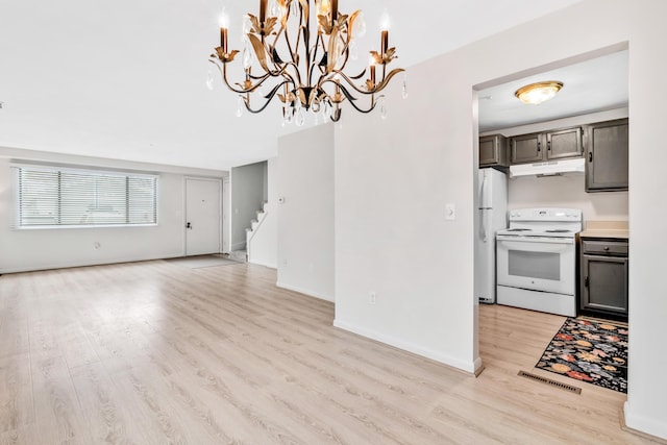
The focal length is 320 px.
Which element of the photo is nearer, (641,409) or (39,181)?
(641,409)

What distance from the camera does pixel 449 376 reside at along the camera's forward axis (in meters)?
2.29

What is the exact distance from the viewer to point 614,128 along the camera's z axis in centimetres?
352

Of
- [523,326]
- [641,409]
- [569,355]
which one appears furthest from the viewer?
[523,326]

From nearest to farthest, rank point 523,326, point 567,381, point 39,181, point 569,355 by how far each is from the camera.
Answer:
point 567,381
point 569,355
point 523,326
point 39,181

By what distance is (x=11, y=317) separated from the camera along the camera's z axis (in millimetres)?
3582

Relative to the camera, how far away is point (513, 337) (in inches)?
119

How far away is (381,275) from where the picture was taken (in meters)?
2.89

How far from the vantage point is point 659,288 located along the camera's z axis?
5.38 ft

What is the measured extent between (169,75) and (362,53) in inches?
66.5

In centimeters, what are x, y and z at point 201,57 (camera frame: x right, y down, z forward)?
(-103, -129, 252)

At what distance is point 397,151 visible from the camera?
2750 millimetres

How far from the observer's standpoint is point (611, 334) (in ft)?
10.1

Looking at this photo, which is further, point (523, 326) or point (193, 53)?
point (523, 326)

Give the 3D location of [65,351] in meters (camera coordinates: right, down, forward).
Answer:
(-2.27, 1.09, 2.71)

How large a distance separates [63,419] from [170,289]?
3.23 meters

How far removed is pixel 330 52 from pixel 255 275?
512 cm

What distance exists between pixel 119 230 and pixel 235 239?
254cm

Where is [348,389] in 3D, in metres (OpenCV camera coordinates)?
(0.10, 1.11, 2.14)

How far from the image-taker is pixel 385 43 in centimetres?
150

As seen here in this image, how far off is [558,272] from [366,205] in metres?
2.47

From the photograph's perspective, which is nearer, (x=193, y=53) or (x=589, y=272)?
(x=193, y=53)

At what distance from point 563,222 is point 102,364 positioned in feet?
16.6
